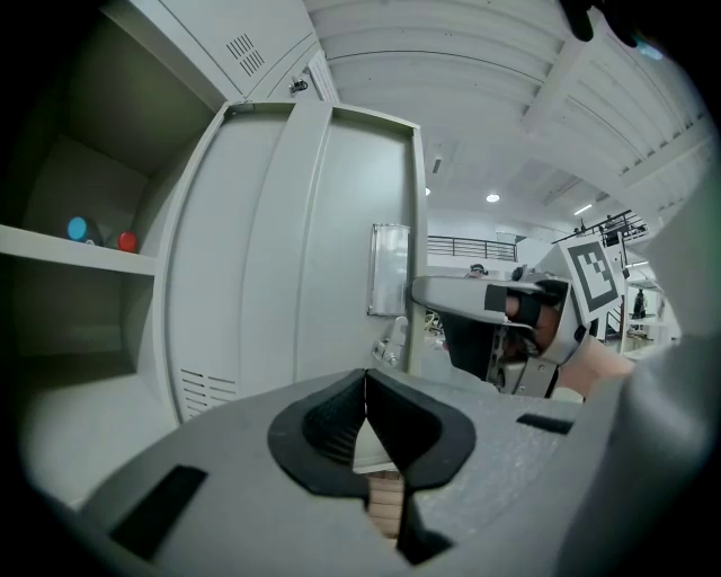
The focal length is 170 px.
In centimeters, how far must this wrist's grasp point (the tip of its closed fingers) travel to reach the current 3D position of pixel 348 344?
4.3

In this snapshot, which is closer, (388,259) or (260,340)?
(260,340)

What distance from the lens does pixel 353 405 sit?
0.09 meters

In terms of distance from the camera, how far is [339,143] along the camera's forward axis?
6.26 inches

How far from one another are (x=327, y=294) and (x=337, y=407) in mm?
94

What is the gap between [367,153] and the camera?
0.17 m

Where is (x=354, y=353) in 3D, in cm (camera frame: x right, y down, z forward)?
(-0.6, 6.1, 14.8)

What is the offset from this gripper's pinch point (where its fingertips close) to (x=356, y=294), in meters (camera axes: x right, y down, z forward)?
(-0.012, -0.046, 0.044)

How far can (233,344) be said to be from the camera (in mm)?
126

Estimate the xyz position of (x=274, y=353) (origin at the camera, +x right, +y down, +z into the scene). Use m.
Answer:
(-0.070, 0.054, 0.123)

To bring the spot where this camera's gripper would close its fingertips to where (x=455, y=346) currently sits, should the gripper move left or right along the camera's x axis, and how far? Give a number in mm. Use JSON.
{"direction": "right", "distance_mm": 88}

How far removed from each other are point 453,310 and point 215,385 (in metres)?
0.23

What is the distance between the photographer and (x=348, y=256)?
0.507 ft

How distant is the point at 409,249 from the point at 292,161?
142 mm

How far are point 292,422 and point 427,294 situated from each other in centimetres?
12.3

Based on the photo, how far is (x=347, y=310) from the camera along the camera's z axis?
5.92 inches

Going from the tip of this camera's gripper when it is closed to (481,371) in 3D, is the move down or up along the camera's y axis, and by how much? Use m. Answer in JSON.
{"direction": "down", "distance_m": 0.031}

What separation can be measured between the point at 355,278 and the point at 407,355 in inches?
3.44

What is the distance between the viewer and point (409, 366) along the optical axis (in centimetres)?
15.0

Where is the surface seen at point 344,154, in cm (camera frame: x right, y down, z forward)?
(-1.9, -14.5, 15.9)

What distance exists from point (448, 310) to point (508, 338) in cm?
7.1

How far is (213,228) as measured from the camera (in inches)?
4.99

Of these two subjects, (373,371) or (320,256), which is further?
(320,256)

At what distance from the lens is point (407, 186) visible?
0.17 meters

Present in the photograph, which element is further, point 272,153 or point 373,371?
point 272,153
